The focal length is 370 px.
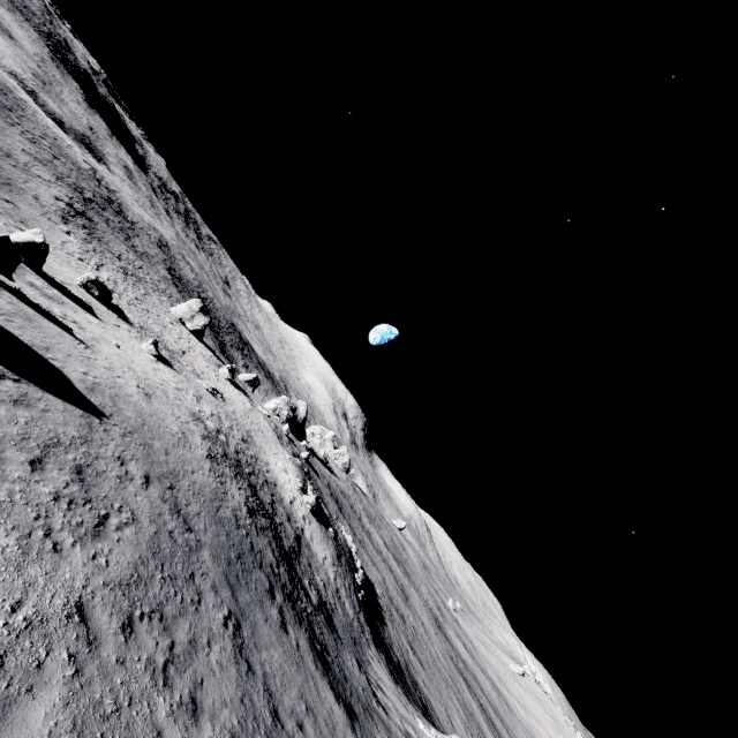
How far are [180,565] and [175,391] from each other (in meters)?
17.8

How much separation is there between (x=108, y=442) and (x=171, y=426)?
6.36 m

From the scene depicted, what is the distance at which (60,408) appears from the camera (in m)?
10.8

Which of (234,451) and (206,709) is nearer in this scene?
(206,709)

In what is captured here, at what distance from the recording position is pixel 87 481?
30.6 ft

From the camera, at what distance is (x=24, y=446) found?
834 cm

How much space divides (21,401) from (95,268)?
4227 cm

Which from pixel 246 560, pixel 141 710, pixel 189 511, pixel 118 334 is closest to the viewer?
pixel 141 710

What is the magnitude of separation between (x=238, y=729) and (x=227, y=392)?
4122cm

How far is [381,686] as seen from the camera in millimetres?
19438

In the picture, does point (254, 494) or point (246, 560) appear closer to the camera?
point (246, 560)

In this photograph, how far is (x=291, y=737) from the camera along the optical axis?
8.96 m

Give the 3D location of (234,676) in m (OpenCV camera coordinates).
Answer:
(-3.21, 7.33, 8.80)

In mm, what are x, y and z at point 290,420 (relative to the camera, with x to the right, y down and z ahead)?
(-16122, 10473, 75312)

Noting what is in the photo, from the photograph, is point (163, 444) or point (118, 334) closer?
point (163, 444)

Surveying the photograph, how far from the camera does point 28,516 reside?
7.02 metres

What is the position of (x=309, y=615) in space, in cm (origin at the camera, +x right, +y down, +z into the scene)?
(-274, 1135, 1702)

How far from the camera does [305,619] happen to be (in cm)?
1598

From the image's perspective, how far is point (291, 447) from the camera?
2127 inches

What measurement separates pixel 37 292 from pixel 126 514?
54.9 feet

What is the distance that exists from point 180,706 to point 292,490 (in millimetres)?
27228

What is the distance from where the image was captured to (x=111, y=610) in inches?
276

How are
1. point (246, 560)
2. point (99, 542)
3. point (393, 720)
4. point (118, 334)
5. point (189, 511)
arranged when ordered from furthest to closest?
point (118, 334) → point (393, 720) → point (246, 560) → point (189, 511) → point (99, 542)
